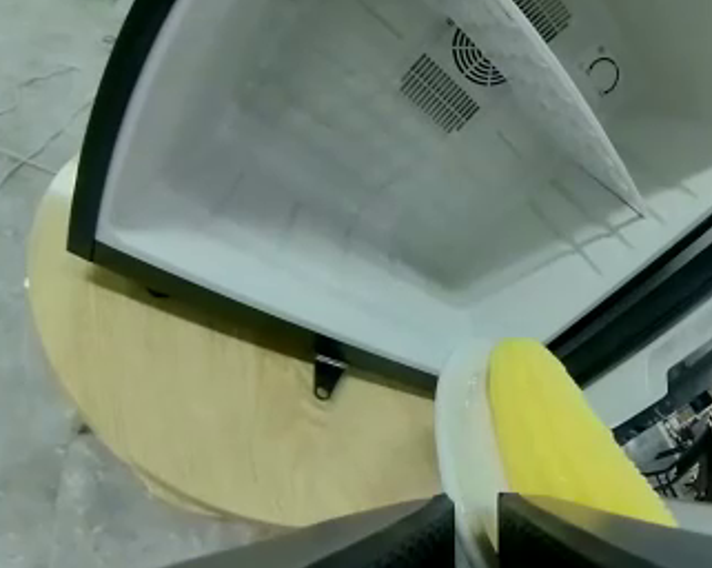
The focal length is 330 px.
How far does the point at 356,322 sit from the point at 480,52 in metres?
0.300

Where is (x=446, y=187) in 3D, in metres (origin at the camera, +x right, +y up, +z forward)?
(0.109, 0.125, 0.414)

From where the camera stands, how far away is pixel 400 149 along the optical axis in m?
0.390

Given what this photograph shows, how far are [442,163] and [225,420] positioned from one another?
0.352 metres

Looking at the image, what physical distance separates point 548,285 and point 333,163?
28.0 centimetres

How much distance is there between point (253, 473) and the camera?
0.692 ft

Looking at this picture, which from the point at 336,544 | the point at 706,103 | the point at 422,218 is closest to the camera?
the point at 336,544

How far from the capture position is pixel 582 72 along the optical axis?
1.015 feet

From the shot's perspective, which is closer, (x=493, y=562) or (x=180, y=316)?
(x=493, y=562)

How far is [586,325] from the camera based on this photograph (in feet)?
0.903

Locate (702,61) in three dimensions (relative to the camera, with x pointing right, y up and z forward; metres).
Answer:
(0.297, 0.238, 0.183)

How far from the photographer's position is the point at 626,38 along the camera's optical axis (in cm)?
26.9

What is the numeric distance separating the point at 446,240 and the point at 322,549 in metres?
0.431

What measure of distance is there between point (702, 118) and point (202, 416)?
52.3 cm

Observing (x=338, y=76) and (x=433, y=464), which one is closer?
(x=433, y=464)

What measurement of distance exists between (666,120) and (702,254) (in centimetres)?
17.4

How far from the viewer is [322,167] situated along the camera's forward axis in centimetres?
39.8

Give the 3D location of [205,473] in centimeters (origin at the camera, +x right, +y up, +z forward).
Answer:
(-10.1, -11.3, 19.6)

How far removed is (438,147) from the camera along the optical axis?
386mm

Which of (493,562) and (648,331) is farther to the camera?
(648,331)

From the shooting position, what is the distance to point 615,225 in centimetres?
27.0

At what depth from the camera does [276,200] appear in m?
0.350

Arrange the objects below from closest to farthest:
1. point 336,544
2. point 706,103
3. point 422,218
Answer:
point 336,544 → point 706,103 → point 422,218
